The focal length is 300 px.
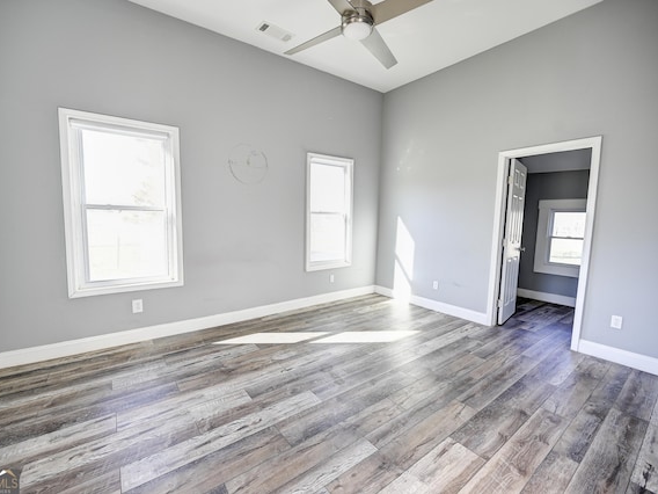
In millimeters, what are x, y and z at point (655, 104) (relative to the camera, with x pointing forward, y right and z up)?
(2749, 2846, 1244)

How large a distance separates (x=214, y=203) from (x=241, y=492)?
2.75 m

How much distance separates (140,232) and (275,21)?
2.62 metres

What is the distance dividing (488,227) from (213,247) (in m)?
3.41

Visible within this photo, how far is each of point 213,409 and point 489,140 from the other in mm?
4128

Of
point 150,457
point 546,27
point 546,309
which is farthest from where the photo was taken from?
point 546,309

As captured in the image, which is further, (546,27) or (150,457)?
(546,27)

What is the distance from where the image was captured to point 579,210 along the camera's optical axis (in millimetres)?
4909

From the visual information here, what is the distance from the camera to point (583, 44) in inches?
121

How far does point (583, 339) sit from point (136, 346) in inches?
180

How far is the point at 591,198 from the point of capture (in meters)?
3.10

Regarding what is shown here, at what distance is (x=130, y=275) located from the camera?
9.94ft

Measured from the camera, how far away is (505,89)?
3.64 metres

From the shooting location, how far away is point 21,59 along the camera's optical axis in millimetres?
2339

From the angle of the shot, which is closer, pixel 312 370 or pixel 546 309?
pixel 312 370

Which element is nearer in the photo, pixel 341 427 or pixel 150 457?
pixel 150 457

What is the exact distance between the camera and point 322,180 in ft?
14.9

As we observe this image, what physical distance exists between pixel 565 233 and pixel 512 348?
3.01 metres

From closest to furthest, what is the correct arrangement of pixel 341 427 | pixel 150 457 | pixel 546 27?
pixel 150 457 < pixel 341 427 < pixel 546 27

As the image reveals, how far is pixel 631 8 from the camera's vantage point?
9.19ft

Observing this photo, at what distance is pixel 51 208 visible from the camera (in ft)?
8.30

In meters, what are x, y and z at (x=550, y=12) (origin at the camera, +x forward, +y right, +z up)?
(3.06, 2.19, 2.32)

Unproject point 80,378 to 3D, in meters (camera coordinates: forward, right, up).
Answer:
(2.35, -2.04, -1.08)
